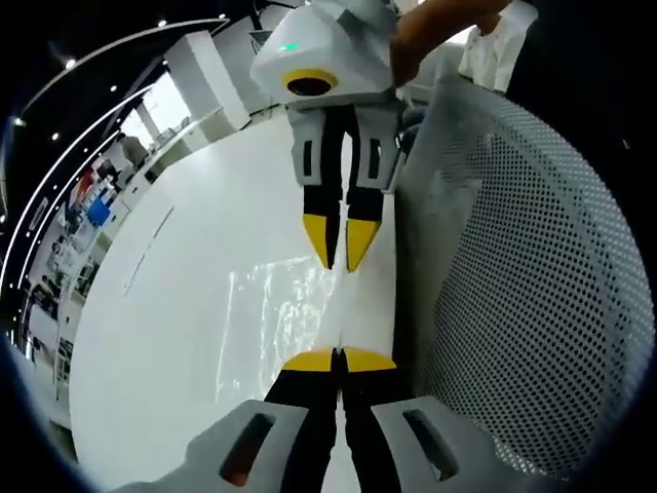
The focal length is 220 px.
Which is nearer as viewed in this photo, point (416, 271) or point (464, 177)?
point (464, 177)

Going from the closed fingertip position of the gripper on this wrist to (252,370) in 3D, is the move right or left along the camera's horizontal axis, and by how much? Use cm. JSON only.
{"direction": "left", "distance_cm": 8.2}

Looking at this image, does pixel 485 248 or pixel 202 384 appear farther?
pixel 202 384

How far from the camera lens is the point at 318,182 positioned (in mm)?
159

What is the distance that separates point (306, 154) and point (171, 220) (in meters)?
0.50

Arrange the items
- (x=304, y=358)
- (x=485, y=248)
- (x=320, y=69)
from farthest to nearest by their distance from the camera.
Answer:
(x=485, y=248) > (x=304, y=358) > (x=320, y=69)

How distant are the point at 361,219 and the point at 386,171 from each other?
4.1 cm

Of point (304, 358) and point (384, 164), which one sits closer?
point (304, 358)

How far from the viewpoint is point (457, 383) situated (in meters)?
0.11

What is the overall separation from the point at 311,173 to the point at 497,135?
149 millimetres

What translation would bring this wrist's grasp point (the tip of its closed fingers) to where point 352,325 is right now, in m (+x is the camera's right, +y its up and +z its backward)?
(0.018, -0.020, -0.068)

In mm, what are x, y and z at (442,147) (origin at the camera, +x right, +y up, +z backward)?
(106, 99, -179)

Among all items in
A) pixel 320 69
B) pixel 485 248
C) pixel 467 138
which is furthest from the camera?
pixel 467 138

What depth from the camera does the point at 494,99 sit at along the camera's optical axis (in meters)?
0.11

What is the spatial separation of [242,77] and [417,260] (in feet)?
17.19

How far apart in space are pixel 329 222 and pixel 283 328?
11.7 centimetres

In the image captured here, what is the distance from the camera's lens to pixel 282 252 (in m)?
0.27

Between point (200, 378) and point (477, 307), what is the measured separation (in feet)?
0.94

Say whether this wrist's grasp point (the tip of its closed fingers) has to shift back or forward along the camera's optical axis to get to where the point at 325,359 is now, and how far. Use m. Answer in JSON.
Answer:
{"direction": "back", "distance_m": 0.031}

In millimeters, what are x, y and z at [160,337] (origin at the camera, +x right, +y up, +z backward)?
(-272, -138, -236)

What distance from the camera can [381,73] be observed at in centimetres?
7.9

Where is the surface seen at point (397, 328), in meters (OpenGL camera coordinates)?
(0.058, -0.074, -0.189)

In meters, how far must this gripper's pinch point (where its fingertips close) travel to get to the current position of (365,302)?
0.08

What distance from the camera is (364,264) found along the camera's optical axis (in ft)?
0.75

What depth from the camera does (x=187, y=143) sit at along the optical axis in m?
2.34

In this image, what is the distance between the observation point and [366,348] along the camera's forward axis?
17.4 cm

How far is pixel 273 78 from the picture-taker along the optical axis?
79 millimetres
